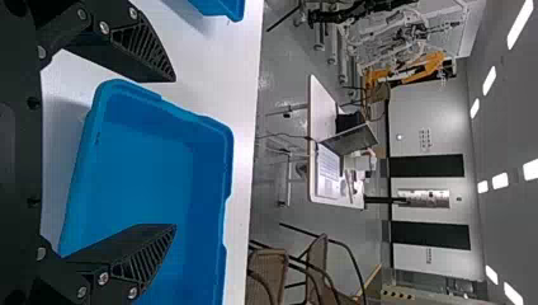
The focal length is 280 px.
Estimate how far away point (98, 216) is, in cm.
35.1
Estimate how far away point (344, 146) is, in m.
1.418
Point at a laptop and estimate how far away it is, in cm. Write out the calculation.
Location: (353, 140)
Edges: (316, 189), (360, 124)
Span in pixels = √((360 − 316)² + (189 − 124)²) = 78 px
Actual span ≈ 34.5 cm
Distance from the camera = focal length × actual span ÷ span in pixels = 280 × 34.5 ÷ 78 = 123.8 cm
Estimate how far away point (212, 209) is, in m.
0.464
